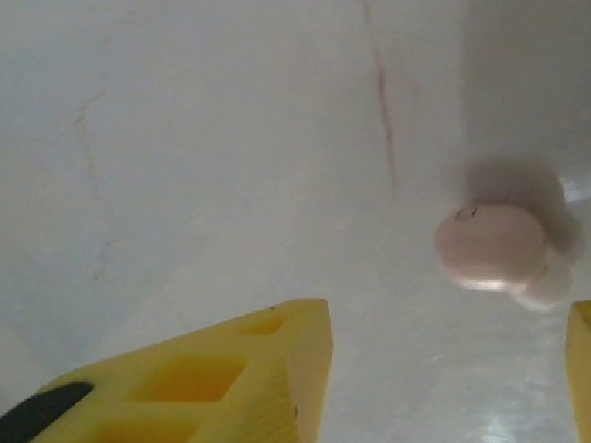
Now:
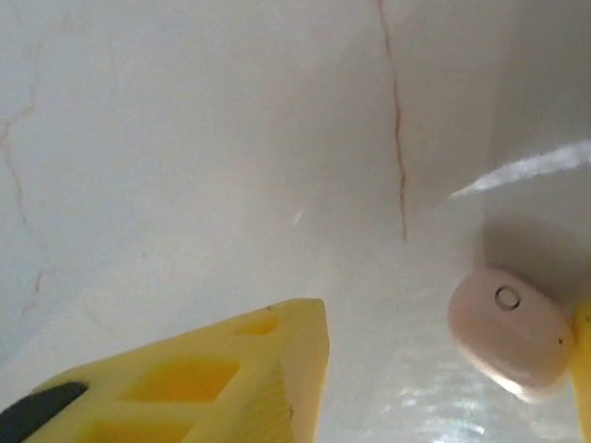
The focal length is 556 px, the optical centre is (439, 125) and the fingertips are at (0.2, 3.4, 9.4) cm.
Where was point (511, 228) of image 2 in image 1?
[484, 160]
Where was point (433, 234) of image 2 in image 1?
[418, 177]
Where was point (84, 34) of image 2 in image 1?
[143, 26]
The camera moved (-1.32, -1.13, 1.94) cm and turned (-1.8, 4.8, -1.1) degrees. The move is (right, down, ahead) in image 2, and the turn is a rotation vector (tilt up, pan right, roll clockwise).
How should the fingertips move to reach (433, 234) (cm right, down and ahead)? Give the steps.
In image 1: (418, 177)
Lens distortion: small
With the camera's turn undone = (418, 177) rotated by (1.8, -4.8, 1.1) degrees = (370, 159)
Parallax in y = 159 - 234 = -75 px
Pixels from centre = 159 - 125 = 34 px
Depth = (focal length * move down - pixels from centre * move ahead) / parallax = (556 * (-1.13) - 34 * 1.94) / (-75) = (-628.28 - 65.96) / (-75) = -694.24 / (-75) = 9.3 cm
Right of the camera = (x - centre x) * depth / focal length = (433 - 439) * 9.3 / 556 = -0.1 cm
Down from the camera = (y - centre y) * depth / focal length = (234 - 125) * 9.3 / 556 = 1.8 cm
From the fingertips = (right, down, depth) - fingertips = (-0.1, 1.8, 9.3) - (0.2, 3.4, 9.4) = (-0.3, -1.6, -0.1) cm
If I closed now, would that point be between the fingertips? maybe
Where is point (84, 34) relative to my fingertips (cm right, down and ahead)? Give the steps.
In image 1: (143, 26)
Lens distortion: small
With the camera's turn undone = (143, 26) rotated by (1.8, -4.8, 1.1) degrees = (80, -4)
Parallax in y = -4 - 34 = -38 px
Pixels from centre = -4 - 125 = -129 px
Depth = (focal length * move down - pixels from centre * move ahead) / parallax = (556 * (-1.13) - (-129) * 1.94) / (-38) = (-628.28 - (-250.26)) / (-38) = -378.02 / (-38) = 9.9 cm
Right of the camera = (x - centre x) * depth / focal length = (84 - 439) * 9.9 / 556 = -6.3 cm
Down from the camera = (y - centre y) * depth / focal length = (34 - 125) * 9.9 / 556 = -1.6 cm
From the fingertips = (right, down, depth) - fingertips = (-6.3, -1.6, 9.9) - (0.2, 3.4, 9.4) = (-6.5, -5.0, 0.5) cm
If I closed now, would that point be between the fingertips? no
